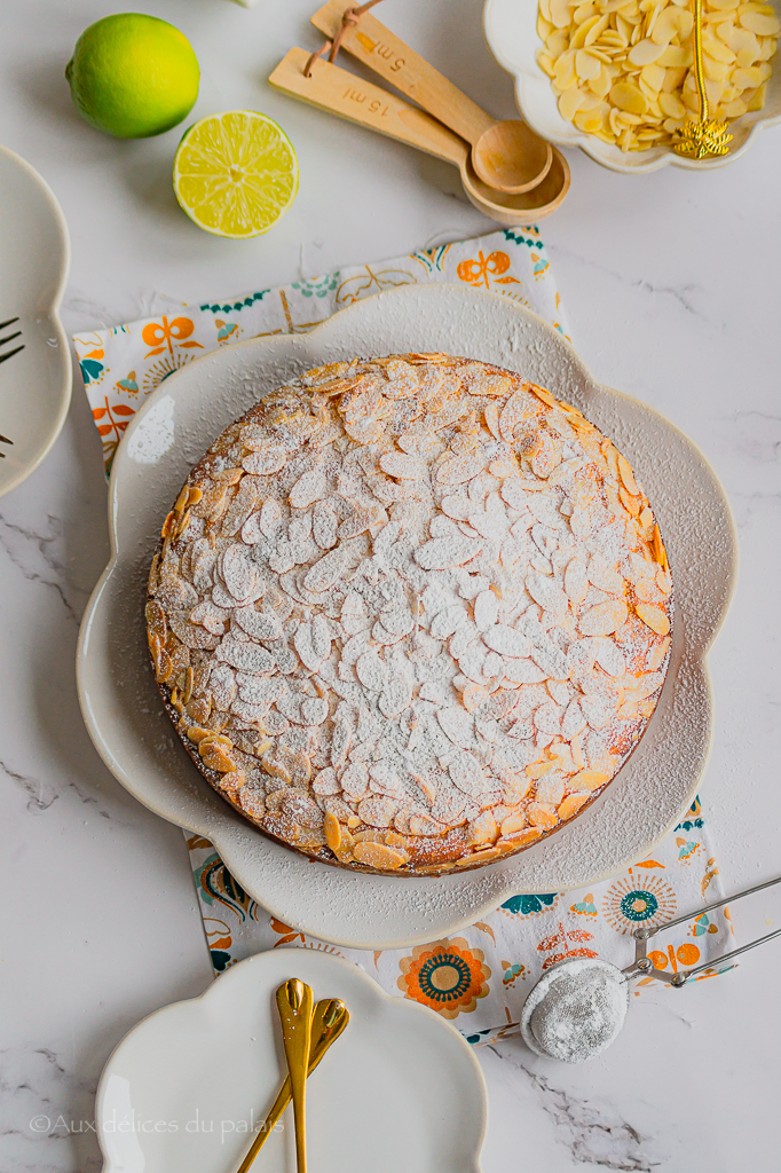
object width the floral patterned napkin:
0.222 metres
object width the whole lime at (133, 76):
0.053 metres
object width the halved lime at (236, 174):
0.055 metres
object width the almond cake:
0.196 metres
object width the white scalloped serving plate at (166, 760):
0.279 metres
